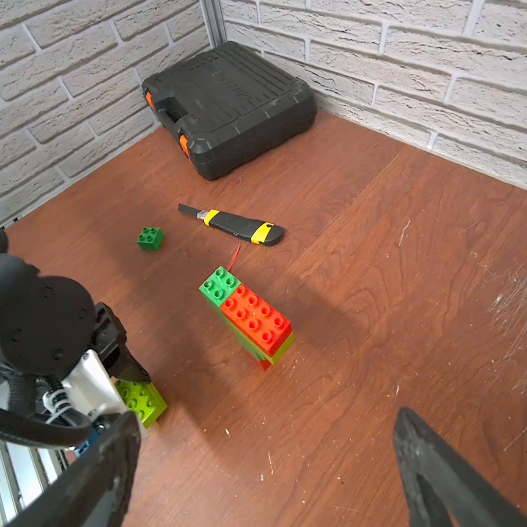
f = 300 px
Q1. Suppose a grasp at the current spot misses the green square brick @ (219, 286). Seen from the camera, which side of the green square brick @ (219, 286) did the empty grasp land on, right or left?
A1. Right

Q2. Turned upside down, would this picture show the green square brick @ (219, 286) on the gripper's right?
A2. Yes

